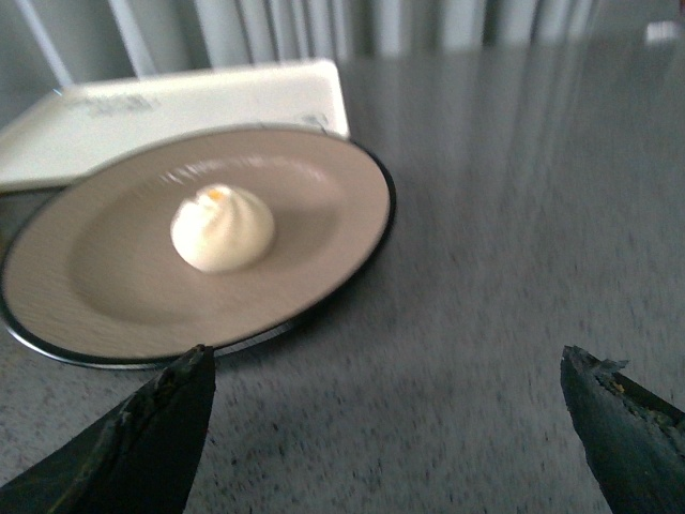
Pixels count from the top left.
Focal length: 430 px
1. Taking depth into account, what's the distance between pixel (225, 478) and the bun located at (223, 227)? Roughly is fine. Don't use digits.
twelve centimetres
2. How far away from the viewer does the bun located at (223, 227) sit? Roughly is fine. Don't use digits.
twenty-three centimetres
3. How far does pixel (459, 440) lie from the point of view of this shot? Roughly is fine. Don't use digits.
eighteen centimetres
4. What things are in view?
A bun on a plate, a tray, a speckled grey tabletop and two dark gripper fingers.
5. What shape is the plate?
Round
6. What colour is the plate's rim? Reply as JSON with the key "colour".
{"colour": "black"}
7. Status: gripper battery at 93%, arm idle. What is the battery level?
93%
